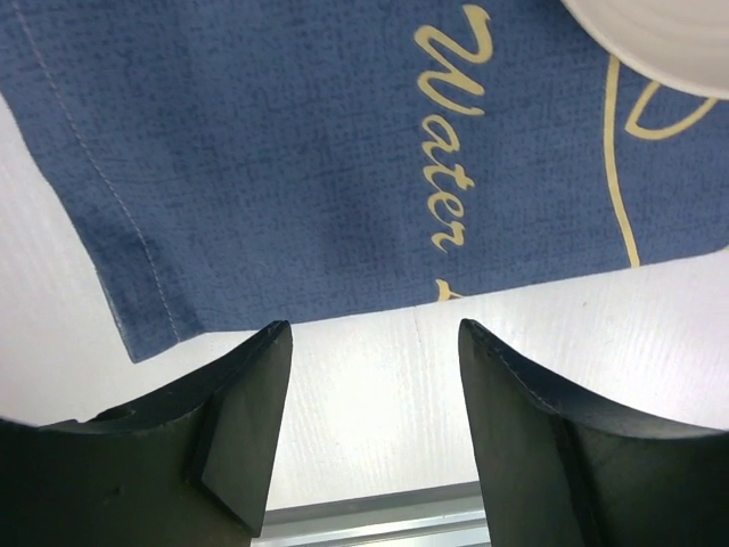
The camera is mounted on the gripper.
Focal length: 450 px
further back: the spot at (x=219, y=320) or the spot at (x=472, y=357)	the spot at (x=219, y=320)
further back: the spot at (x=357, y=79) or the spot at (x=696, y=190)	the spot at (x=696, y=190)
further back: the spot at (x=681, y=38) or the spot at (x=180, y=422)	the spot at (x=681, y=38)
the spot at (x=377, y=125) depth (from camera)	0.16 m
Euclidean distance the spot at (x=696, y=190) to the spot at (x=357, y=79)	0.14 m
